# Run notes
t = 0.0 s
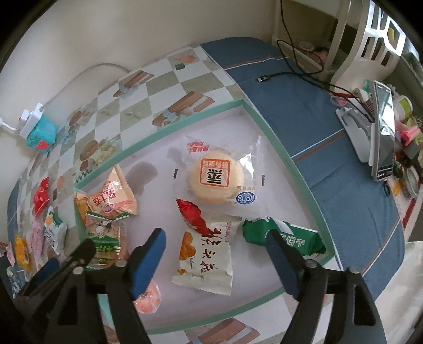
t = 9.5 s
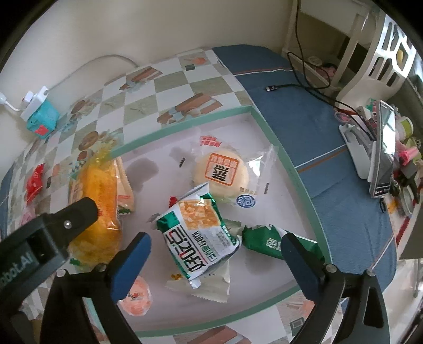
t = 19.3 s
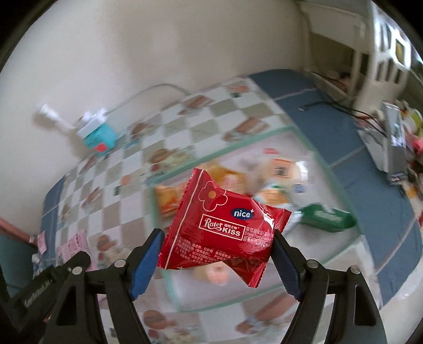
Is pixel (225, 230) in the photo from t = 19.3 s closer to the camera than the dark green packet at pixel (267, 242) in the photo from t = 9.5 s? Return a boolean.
true
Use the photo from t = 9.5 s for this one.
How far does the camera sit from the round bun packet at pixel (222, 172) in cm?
about 14.8 centimeters
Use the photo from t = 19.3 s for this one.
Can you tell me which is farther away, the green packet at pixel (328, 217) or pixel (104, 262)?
pixel (104, 262)
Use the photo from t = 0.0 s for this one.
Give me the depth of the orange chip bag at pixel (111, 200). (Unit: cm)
about 16.6 centimeters
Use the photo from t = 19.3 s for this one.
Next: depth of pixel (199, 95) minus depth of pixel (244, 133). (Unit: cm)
about 10.1 centimeters
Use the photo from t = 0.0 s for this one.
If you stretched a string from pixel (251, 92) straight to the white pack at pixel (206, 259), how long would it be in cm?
about 26.0 centimeters
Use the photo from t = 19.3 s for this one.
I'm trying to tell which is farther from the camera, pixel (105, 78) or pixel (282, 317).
pixel (105, 78)
